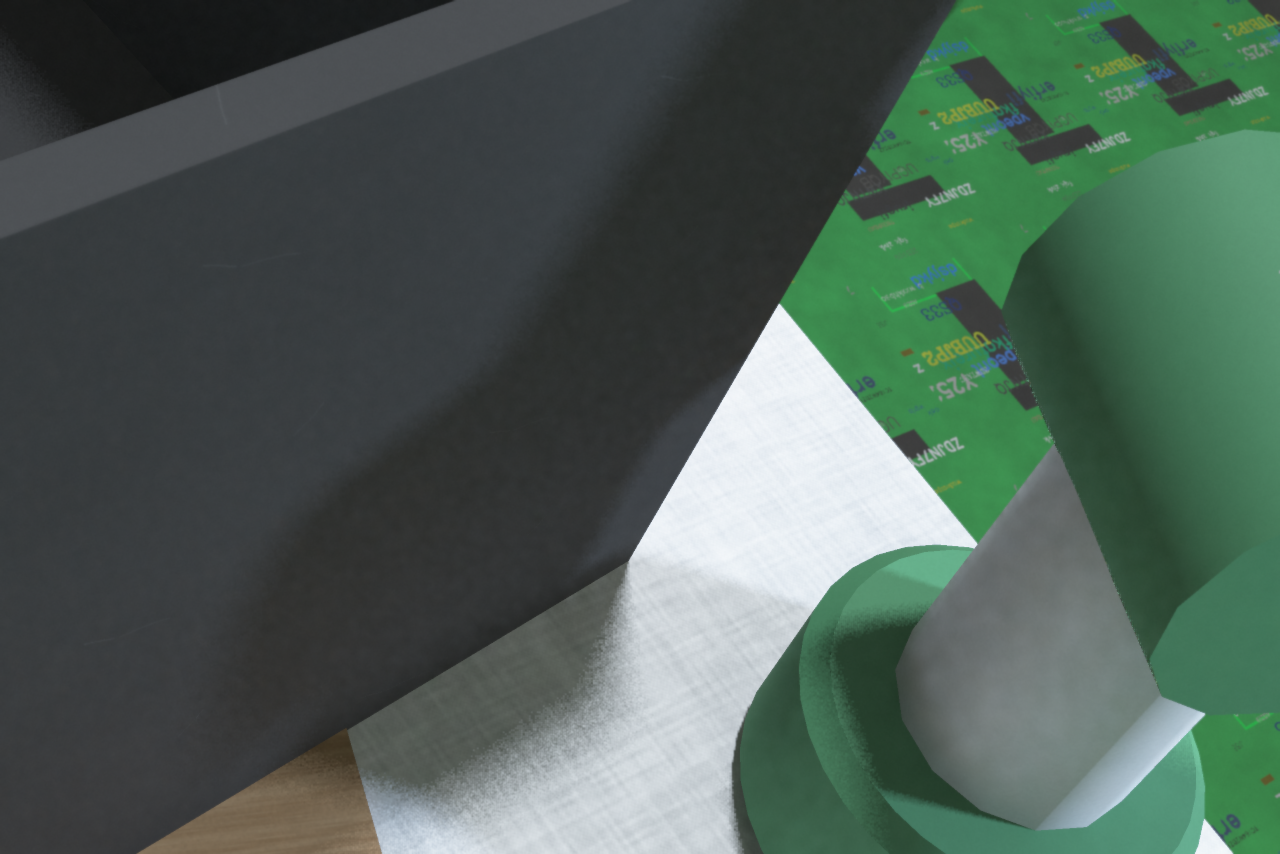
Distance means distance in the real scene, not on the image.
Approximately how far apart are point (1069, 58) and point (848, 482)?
5.918ft

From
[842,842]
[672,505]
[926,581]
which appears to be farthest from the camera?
[672,505]

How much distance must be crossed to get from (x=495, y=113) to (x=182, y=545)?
7.0 centimetres

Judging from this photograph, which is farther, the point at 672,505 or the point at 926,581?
the point at 672,505

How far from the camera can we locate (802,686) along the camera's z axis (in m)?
0.398

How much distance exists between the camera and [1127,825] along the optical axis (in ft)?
1.308

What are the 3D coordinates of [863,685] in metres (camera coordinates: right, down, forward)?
(0.038, 0.043, 0.398)

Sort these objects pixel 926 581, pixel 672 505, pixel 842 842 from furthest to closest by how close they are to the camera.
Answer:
1. pixel 672 505
2. pixel 926 581
3. pixel 842 842

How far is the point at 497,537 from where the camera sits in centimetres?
37.9

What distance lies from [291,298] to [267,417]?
0.024 meters

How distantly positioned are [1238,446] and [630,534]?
14.2 centimetres

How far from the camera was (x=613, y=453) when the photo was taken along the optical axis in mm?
389

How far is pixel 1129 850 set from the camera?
0.395 m

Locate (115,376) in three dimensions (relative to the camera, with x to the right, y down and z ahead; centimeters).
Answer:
(-5.5, -0.5, 24.9)

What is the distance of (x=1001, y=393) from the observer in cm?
188.0

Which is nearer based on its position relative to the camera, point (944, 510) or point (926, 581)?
point (926, 581)

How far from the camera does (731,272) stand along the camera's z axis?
0.363 meters

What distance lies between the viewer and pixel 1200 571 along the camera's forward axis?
12.45 inches

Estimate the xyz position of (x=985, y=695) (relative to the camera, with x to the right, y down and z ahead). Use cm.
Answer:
(5.5, 4.3, 37.7)

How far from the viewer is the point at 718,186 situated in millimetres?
332

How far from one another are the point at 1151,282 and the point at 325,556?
4.82 inches

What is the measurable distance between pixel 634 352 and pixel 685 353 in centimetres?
1.9

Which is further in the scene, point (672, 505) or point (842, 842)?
point (672, 505)
